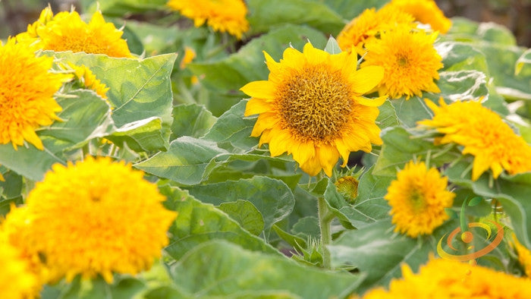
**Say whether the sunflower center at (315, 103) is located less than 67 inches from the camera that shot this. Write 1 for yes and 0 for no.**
1

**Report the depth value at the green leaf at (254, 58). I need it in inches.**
54.6 inches

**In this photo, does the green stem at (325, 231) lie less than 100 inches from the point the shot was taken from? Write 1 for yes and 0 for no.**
1

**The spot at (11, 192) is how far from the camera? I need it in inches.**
39.1 inches

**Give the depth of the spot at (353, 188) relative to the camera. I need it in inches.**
40.4 inches

